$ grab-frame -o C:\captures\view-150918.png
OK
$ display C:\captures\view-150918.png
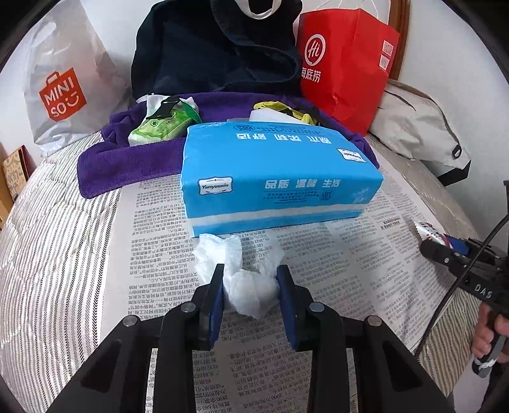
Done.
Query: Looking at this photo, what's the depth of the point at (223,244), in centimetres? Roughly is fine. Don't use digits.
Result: thirteen centimetres
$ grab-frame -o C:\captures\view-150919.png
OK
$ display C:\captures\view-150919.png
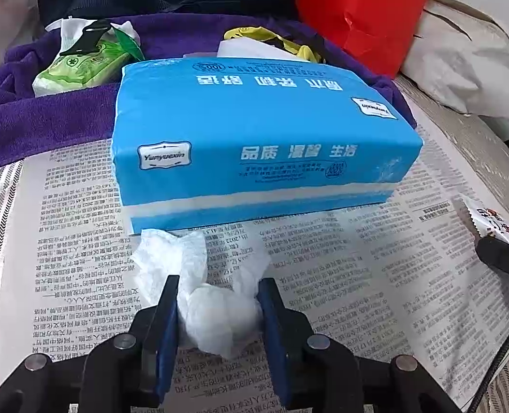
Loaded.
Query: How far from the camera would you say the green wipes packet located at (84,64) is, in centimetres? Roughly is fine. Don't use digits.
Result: seventeen centimetres
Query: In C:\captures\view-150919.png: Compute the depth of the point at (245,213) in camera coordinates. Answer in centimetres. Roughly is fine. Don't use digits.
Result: fifteen centimetres
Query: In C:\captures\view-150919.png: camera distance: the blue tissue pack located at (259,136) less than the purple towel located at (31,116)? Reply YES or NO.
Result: YES
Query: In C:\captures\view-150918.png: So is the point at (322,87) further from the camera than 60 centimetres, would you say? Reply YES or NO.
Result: NO
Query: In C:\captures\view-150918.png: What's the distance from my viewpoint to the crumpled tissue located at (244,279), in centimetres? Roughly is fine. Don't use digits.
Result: ten centimetres
